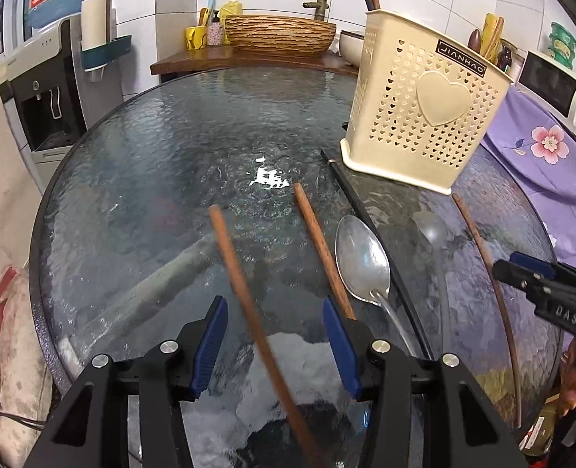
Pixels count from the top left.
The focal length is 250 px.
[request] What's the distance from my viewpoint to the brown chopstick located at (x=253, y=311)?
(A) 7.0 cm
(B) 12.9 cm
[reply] (B) 12.9 cm
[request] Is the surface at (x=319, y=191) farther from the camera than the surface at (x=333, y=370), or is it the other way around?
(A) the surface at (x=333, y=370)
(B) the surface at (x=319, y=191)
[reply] (B) the surface at (x=319, y=191)
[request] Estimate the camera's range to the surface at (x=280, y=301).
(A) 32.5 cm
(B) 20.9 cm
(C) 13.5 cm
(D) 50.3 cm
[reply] (C) 13.5 cm
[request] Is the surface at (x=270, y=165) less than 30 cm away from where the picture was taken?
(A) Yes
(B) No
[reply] (A) Yes
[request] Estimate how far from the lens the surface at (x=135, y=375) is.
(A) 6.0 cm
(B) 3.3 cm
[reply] (A) 6.0 cm
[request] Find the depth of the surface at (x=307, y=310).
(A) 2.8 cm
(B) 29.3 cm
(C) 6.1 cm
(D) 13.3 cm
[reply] (D) 13.3 cm
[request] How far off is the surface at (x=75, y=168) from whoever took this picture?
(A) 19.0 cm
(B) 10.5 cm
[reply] (A) 19.0 cm
